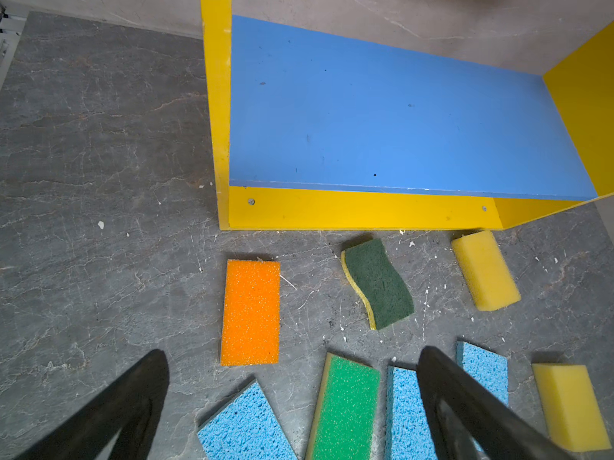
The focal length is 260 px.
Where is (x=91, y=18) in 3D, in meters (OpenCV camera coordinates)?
(-0.357, -0.327, 0.394)

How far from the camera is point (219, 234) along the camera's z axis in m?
0.353

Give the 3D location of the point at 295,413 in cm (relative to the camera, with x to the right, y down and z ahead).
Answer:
(-1.5, 20.8, 31.9)

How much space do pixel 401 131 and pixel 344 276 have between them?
199 millimetres

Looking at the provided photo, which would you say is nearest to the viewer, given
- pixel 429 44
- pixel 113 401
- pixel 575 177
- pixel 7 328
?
pixel 113 401

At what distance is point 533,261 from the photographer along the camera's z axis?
50.0 cm

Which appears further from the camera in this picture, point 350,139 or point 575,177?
point 575,177

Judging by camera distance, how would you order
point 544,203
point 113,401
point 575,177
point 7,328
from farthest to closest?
point 544,203
point 575,177
point 7,328
point 113,401

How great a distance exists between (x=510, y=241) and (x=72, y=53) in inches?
31.25

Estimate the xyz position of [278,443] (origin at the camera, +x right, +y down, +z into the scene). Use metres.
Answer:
(-0.033, 0.222, 0.294)

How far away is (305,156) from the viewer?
256mm

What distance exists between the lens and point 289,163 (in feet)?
0.819

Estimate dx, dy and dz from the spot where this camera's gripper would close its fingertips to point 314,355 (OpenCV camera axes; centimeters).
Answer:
(1.4, 10.6, 24.7)

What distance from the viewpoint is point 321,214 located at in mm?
394

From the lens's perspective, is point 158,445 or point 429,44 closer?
point 158,445

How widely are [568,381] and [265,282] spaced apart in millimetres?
466

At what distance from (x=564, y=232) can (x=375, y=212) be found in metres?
0.427

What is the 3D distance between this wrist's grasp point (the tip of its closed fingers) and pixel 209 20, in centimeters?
13.4

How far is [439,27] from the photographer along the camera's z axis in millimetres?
502

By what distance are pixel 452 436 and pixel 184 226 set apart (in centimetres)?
34.0

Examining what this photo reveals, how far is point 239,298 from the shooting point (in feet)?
1.041

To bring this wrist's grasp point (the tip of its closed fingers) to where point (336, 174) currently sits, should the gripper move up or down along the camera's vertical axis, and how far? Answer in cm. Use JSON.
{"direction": "up", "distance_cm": 10.0}

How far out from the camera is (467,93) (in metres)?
0.357

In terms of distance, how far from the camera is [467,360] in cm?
38.8

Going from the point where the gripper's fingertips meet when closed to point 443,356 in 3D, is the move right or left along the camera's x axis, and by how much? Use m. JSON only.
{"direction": "right", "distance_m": 0.050}

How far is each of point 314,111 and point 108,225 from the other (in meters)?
0.289

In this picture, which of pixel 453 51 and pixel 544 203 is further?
pixel 453 51
